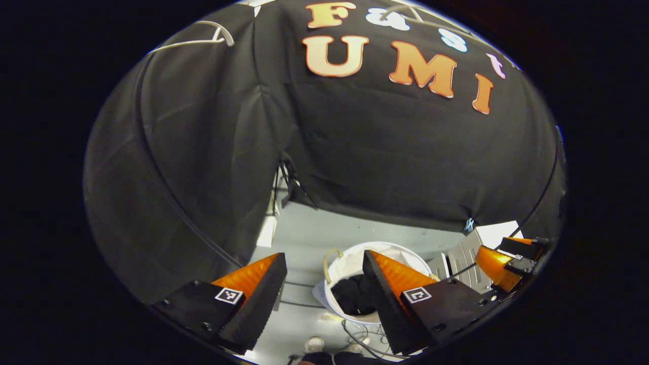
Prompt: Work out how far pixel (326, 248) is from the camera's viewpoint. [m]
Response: 1.104m

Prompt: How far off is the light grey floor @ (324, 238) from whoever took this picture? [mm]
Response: 1167mm

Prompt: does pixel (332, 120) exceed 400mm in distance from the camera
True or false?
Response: true

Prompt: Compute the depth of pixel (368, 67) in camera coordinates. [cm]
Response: 51.7cm

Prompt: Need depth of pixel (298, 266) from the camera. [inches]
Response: 37.4in

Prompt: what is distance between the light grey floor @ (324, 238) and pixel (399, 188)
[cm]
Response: 68.9cm

